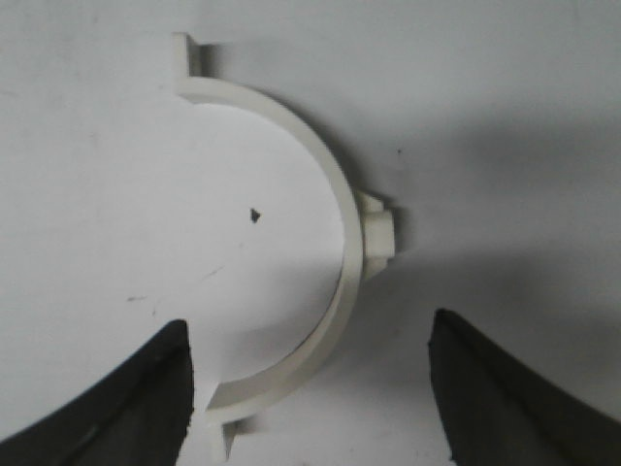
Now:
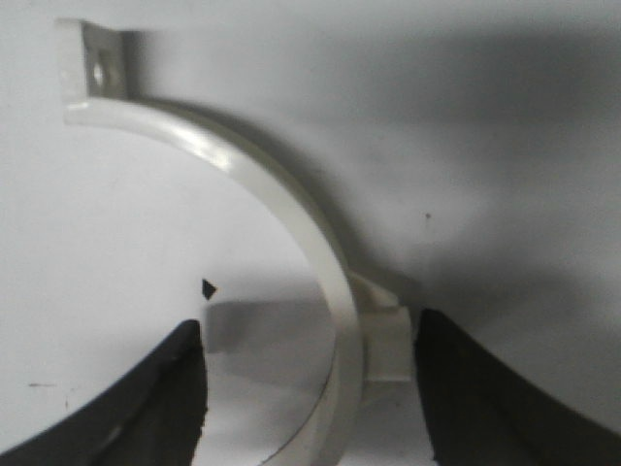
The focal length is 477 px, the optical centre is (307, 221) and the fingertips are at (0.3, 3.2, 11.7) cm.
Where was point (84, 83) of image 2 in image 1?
[186, 69]
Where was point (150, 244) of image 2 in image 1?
[216, 185]
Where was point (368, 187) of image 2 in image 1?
[358, 135]
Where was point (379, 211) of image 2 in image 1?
[367, 150]
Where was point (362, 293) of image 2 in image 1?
[360, 203]
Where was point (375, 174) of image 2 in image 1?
[362, 125]
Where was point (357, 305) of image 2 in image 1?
[358, 209]
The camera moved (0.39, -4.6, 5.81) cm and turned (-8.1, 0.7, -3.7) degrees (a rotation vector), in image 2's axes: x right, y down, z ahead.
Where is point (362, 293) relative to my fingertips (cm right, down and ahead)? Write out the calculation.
In image 1: (360, 203)
Lens distortion: small
Without the rotation = (360, 203) rotated by (8.1, -0.7, 3.7) degrees = (358, 138)
Parallax in y = 138 - 293 = -155 px
Pixels from centre = 138 - 221 = -83 px
Depth = (focal length * move down - pixels from centre * move ahead) / parallax = (477 * (-4.6) - (-83) * 5.81) / (-155) = (-2194.2 - (-482.23)) / (-155) = -1711.97 / (-155) = 11.0 cm
Right of the camera = (x - centre x) * depth / focal length = (362 - 307) * 11.0 / 477 = 1.3 cm
Down from the camera = (y - centre y) * depth / focal length = (293 - 221) * 11.0 / 477 = 1.7 cm
Offset = (right, down, depth) - fingertips = (1.3, 1.7, 11.0) - (0.3, 3.2, 11.7) = (1.0, -1.5, -0.7) cm
Would the fingertips close on that exact spot? maybe
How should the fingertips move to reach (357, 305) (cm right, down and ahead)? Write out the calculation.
In image 1: (358, 209)
Lens distortion: small
Without the rotation = (358, 209) rotated by (8.1, -0.7, 3.7) degrees = (356, 144)
Parallax in y = 144 - 305 = -161 px
Pixels from centre = 144 - 221 = -77 px
Depth = (focal length * move down - pixels from centre * move ahead) / parallax = (477 * (-4.6) - (-77) * 5.81) / (-161) = (-2194.2 - (-447.37)) / (-161) = -1746.83 / (-161) = 10.8 cm
Right of the camera = (x - centre x) * depth / focal length = (357 - 307) * 10.8 / 477 = 1.1 cm
Down from the camera = (y - centre y) * depth / focal length = (305 - 221) * 10.8 / 477 = 1.9 cm
Offset = (right, down, depth) - fingertips = (1.1, 1.9, 10.8) - (0.3, 3.2, 11.7) = (0.8, -1.3, -0.9) cm
Would the fingertips close on that exact spot? maybe
